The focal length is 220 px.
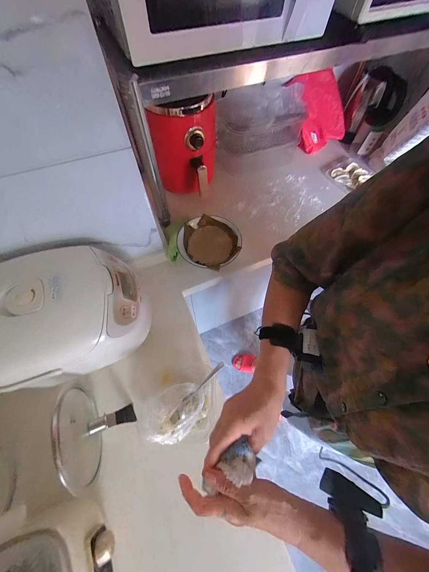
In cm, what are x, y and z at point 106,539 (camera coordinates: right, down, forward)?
(-18.2, 42.8, 37.6)

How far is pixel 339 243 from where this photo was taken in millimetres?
282

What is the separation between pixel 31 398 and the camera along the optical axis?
21.89 inches

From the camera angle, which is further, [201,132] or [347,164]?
[347,164]

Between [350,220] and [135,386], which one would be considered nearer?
[350,220]

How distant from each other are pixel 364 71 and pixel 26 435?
1559 millimetres

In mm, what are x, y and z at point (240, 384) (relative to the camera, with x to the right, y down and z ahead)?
(170, 635, 1437)

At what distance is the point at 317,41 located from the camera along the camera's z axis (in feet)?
1.700

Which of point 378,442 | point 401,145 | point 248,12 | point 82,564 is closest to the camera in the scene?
point 378,442

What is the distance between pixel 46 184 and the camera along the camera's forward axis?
0.414 meters

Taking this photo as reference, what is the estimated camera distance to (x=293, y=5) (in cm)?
42.5

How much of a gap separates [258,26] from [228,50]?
0.065m

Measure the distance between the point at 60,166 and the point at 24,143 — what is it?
0.054 m

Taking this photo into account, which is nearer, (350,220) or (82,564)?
(350,220)

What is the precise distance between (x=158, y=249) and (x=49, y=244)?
26.9 centimetres

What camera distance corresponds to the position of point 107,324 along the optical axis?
42.0 cm

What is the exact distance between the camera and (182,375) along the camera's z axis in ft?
1.831

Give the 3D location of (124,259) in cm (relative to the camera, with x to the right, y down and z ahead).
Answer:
(-26.3, -7.8, 65.2)

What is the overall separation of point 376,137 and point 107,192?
40.72 inches

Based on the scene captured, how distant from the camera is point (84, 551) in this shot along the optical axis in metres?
0.354

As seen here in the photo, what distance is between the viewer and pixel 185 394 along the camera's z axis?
49.9cm

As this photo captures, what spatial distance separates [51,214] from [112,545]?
0.615 metres

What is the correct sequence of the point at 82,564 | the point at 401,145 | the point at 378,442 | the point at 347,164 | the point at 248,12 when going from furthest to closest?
the point at 347,164
the point at 401,145
the point at 248,12
the point at 82,564
the point at 378,442
